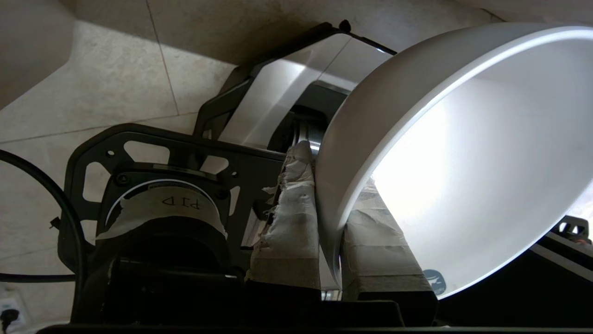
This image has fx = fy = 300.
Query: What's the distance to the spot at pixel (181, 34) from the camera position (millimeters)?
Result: 651 mm
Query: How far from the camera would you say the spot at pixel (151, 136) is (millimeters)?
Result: 244 mm
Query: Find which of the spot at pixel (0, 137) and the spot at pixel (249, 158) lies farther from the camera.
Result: The spot at pixel (0, 137)
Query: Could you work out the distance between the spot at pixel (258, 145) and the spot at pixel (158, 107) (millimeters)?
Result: 314 mm
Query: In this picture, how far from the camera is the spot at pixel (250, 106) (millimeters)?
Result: 547 mm
